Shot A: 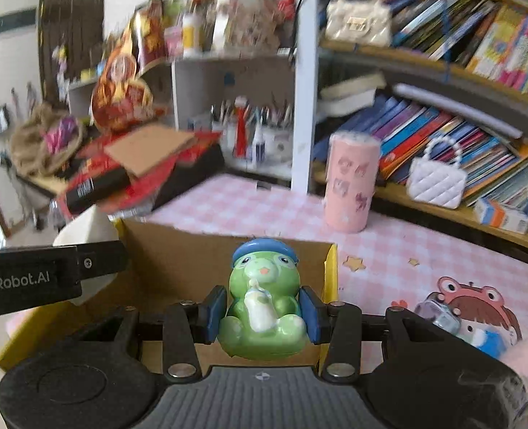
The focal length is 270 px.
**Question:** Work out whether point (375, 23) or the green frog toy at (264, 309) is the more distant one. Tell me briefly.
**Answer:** Point (375, 23) is further away.

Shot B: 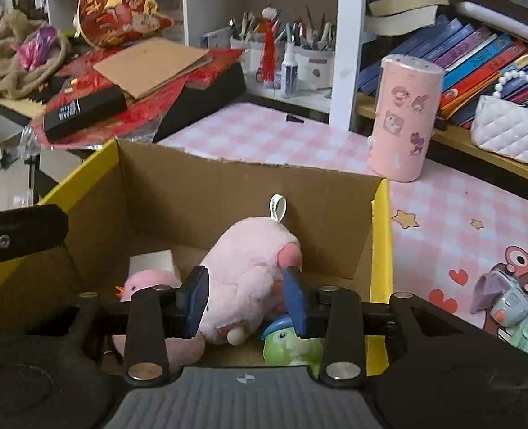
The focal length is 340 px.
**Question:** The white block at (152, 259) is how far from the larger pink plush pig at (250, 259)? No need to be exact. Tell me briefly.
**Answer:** It's about 4 inches.

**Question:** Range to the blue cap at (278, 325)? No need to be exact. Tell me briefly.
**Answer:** About 9 inches from the camera.

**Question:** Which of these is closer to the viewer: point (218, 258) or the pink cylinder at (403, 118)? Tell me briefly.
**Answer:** That would be point (218, 258).

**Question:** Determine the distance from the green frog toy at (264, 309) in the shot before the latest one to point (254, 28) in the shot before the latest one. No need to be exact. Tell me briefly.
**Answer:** Around 22 inches, point to point.

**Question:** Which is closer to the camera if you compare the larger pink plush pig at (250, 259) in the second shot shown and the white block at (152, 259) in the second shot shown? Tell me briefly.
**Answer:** The larger pink plush pig is closer.

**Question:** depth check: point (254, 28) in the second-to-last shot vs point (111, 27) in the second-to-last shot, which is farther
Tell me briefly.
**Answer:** Farther: point (111, 27) in the second-to-last shot

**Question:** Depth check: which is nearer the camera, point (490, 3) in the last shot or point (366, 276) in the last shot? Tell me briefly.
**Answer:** It looks like point (366, 276) in the last shot is nearer.

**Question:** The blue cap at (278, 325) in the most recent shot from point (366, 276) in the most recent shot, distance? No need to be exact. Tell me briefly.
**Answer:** I get 3 inches.

